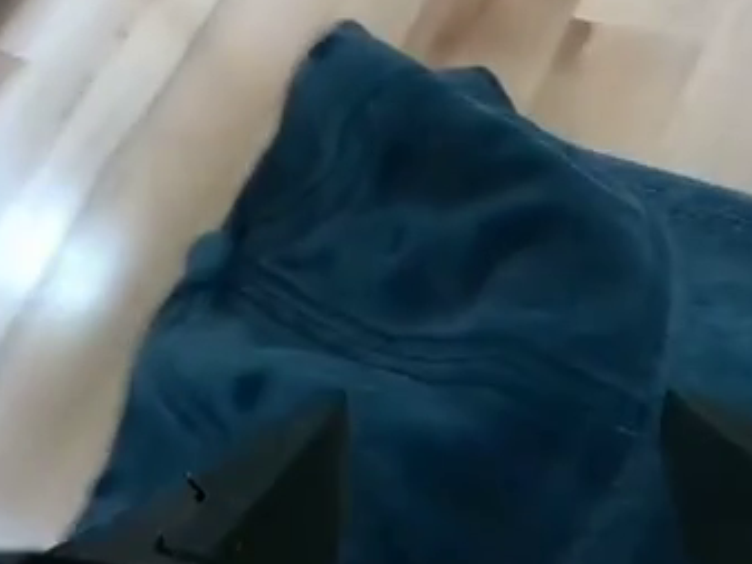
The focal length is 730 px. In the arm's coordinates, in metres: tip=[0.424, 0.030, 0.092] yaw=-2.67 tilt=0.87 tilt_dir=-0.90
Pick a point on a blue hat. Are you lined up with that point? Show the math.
Blue hat: at (567, 373)
Spot straight below the gripper: (528, 463)
Offset right in the image ≈ 0.009 m
Offset up in the image ≈ 0.016 m
Image right, in the arm's axes = (cos(yaw), sin(yaw)) = (cos(-2.67), sin(-2.67)) = (-0.891, -0.454)
Image up, in the arm's axes = (-sin(yaw), cos(yaw)) = (0.454, -0.891)
Move = offset right × image right + offset up × image up = 0.009 × (-0.891, -0.454) + 0.016 × (0.454, -0.891) = (-0.001, -0.018) m
New position = tip + move = (0.424, 0.030) + (-0.001, -0.018) = (0.423, 0.012) m
Length of the move = √((-0.001)² + (-0.018)²) = 0.018 m
Lined up (within 0.02 m)? 0.018 < 0.02, so yes
